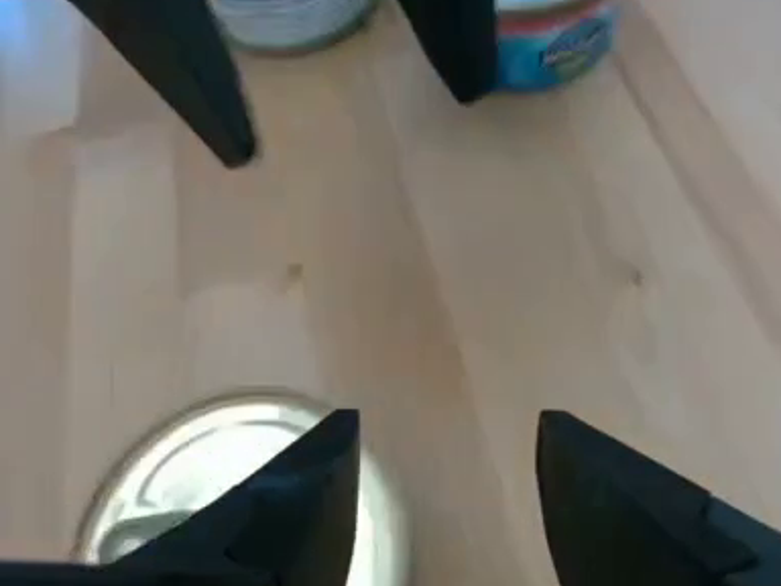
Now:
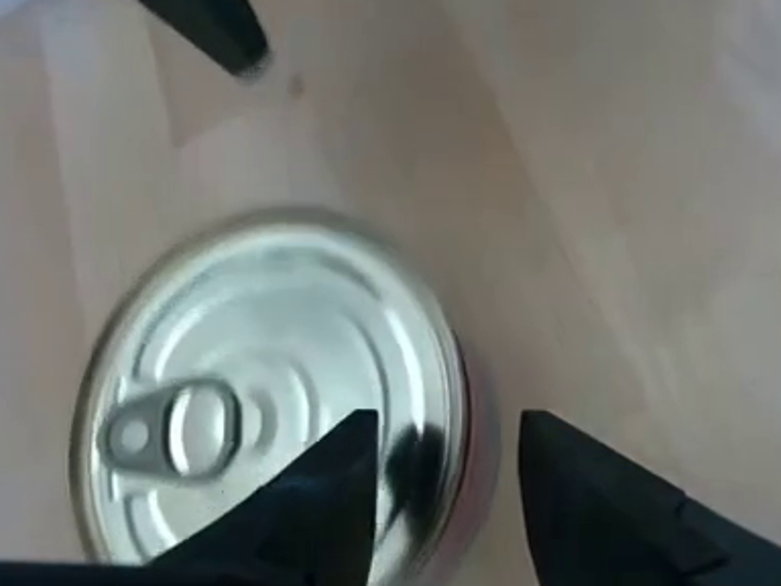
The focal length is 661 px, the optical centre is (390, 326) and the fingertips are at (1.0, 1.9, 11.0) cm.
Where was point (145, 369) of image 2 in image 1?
[148, 498]
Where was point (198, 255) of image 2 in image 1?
[198, 415]
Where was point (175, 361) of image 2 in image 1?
[177, 492]
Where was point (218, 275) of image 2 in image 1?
[218, 432]
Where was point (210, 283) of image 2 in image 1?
[211, 437]
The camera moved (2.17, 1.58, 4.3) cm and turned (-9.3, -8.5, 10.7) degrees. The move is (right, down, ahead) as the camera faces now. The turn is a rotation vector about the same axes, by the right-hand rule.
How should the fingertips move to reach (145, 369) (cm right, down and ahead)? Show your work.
Same point in image 1: (148, 498)
Lens distortion: small
Corrected for the turn = (148, 498) rotated by (9.3, 8.5, -10.7) degrees = (283, 413)
Disparity in x = 283 − 145 = 138 px
Pixels from centre = 283 − 390 = -107 px
Depth = (focal length × move right − pixels from centre × move ahead) / disparity = (661 × 2.17 − (-107) × 4.3) / 138 = (1434.37 − (-460.1)) / 138 = 1894.47 / 138 = 13.7 cm
Right of the camera = (x − centre x) × depth / focal length = (145 − 390) × 13.7 / 661 = -5.1 cm
Down from the camera = (y − centre y) × depth / focal length = (369 − 326) × 13.7 / 661 = 0.9 cm
From the fingertips = (right, down, depth) − fingertips = (-5.1, 0.9, 13.7) − (1.0, 1.9, 11.0) = (-6.1, -1.0, 2.7) cm
Between the fingers? no
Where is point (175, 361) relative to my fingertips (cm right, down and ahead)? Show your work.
Same point in image 1: (177, 492)
Lens distortion: small
Corrected for the turn = (177, 492) rotated by (9.3, 8.5, -10.7) degrees = (308, 404)
Disparity in x = 308 − 175 = 133 px
Pixels from centre = 308 − 390 = -82 px
Depth = (focal length × move right − pixels from centre × move ahead) / disparity = (661 × 2.17 − (-82) × 4.3) / 133 = (1434.37 − (-352.6)) / 133 = 1786.97 / 133 = 13.4 cm
Right of the camera = (x − centre x) × depth / focal length = (175 − 390) × 13.4 / 661 = -4.4 cm
Down from the camera = (y − centre y) × depth / focal length = (361 − 326) × 13.4 / 661 = 0.7 cm
From the fingertips = (right, down, depth) − fingertips = (-4.4, 0.7, 13.4) − (1.0, 1.9, 11.0) = (-5.4, -1.2, 2.4) cm
Between the fingers? no
